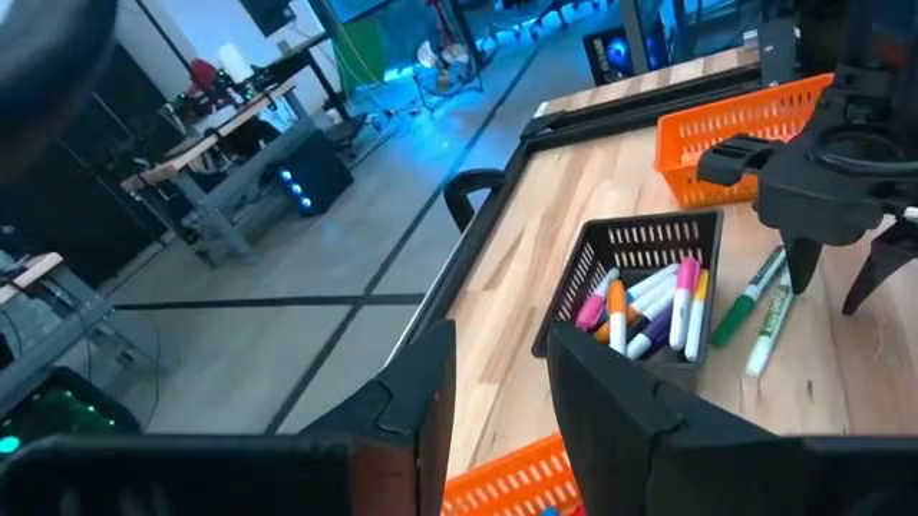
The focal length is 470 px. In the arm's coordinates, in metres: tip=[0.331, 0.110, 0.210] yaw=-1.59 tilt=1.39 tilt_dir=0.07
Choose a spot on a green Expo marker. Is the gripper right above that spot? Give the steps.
Green Expo marker: at (743, 303)
Spot straight below the gripper: below the image
Error right in the image ≈ 0.114 m
Error up in the image ≈ 0.188 m
Image right, in the arm's axes = (cos(yaw), sin(yaw)) = (cos(-1.59), sin(-1.59)) = (-0.019, -1.000)
Image up, in the arm's axes = (-sin(yaw), cos(yaw)) = (1.000, -0.019)
Move = error right * image right + error up * image up = 0.114 * (-0.019, -1.000) + 0.188 * (1.000, -0.019) = (0.186, -0.118) m
Target = tip + move = (0.331, 0.110) + (0.186, -0.118) = (0.517, -0.008) m
Distance to move = sqrt(0.186^2 + (-0.118)^2) = 0.220 m
Lined up (within 0.02 m)? 0.220 >= 0.02, so no
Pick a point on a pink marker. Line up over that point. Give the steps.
Pink marker: at (690, 267)
Spot straight below the gripper: below the image
Error right in the image ≈ 0.095 m
Error up in the image ≈ 0.223 m
Image right, in the arm's axes = (cos(yaw), sin(yaw)) = (cos(-1.59), sin(-1.59)) = (-0.019, -1.000)
Image up, in the arm's axes = (-sin(yaw), cos(yaw)) = (1.000, -0.019)
Move = error right * image right + error up * image up = 0.095 * (-0.019, -1.000) + 0.223 * (1.000, -0.019) = (0.221, -0.099) m
Target = tip + move = (0.331, 0.110) + (0.221, -0.099) = (0.552, 0.011) m
Distance to move = sqrt(0.221^2 + (-0.099)^2) = 0.242 m
Lined up already (within 0.02 m)? 0.242 >= 0.02, so no
